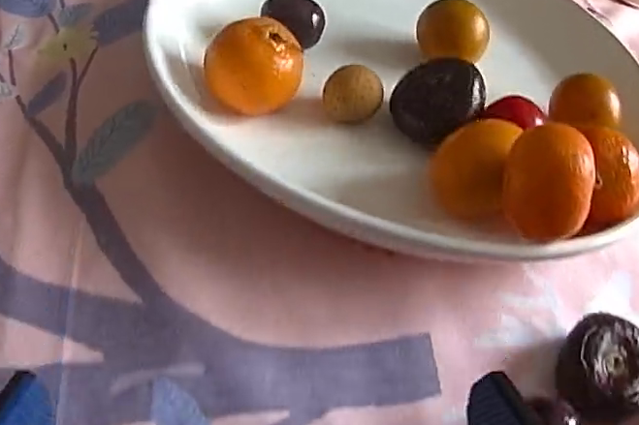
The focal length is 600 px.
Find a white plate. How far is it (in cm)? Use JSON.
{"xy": [356, 179], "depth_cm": 22.9}
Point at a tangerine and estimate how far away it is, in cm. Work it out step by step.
Pixel: (254, 65)
Opposite edges: (204, 66), (303, 66)
Size in pixels = 303 - 204 = 99 px
Physical size ≈ 4.0 cm
Distance from the camera = focal length * physical size / size in pixels = 600 * 4.0 / 99 = 24.2 cm
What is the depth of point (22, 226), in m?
0.213
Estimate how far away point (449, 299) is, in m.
0.205
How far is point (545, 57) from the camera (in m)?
0.305
